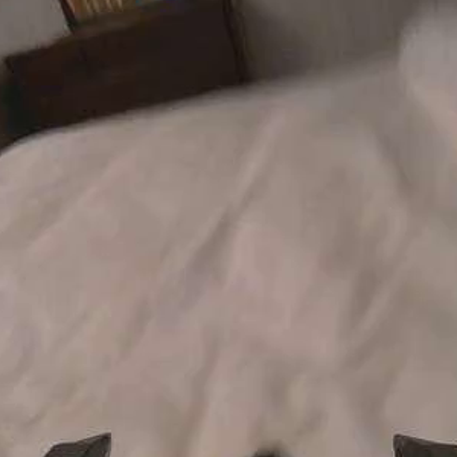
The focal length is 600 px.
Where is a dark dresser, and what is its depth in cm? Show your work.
Position in the image: (174, 49)
Edge pixels: (14, 89), (237, 33)
Size in pixels = sqrt((237 - 14)^2 + (89 - 33)^2) = 230 px
True size ≈ 113.8 cm
Depth = focal length * true size / size in pixels = 600 * 113.8 / 230 = 296.9 cm
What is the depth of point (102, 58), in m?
2.85
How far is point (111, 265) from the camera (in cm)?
61.8
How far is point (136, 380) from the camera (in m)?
0.44
